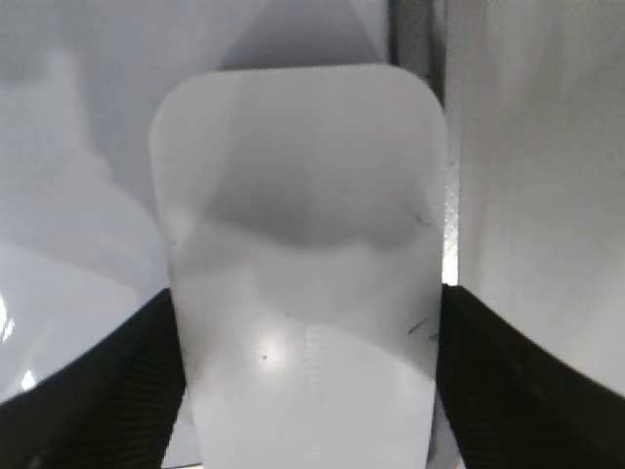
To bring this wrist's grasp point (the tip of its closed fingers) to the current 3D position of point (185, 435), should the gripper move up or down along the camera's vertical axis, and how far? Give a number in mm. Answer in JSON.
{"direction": "down", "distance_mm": 46}

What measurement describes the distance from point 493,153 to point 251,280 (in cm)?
7.9

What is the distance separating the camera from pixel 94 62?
11.1cm

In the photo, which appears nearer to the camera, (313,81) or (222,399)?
(313,81)

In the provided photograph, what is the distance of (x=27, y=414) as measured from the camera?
0.068 metres

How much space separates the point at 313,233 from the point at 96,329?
0.081 m

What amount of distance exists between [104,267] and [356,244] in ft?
0.245

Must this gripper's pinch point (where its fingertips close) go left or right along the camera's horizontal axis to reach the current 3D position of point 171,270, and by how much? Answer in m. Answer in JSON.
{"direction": "left", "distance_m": 0.029}

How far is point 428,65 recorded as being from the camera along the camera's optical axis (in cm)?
11.9

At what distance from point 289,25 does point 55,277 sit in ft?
0.300

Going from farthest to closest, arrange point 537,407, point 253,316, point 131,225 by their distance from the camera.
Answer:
point 131,225 > point 253,316 > point 537,407

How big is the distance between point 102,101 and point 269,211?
52 millimetres

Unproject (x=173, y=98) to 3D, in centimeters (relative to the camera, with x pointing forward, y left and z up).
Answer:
(9.1, 2.7, 2.2)

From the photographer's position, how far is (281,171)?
9.4cm

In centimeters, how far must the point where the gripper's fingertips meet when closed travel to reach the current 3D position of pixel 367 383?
2.1

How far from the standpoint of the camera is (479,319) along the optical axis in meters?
0.098

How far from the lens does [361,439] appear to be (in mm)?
121

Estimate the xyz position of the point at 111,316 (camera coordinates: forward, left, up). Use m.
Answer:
(0.138, 0.058, -0.029)

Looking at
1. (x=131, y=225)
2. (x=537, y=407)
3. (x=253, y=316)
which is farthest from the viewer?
(x=131, y=225)

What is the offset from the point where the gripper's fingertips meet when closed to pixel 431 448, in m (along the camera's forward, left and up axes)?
(0.040, -0.040, -0.052)

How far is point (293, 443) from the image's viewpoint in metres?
0.120

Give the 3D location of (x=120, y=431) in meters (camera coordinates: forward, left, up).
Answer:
(0.080, 0.032, -0.035)

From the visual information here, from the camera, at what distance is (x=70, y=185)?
0.401ft

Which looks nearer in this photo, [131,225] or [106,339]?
[106,339]

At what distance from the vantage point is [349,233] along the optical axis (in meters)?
0.098

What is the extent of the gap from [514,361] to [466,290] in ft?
0.102
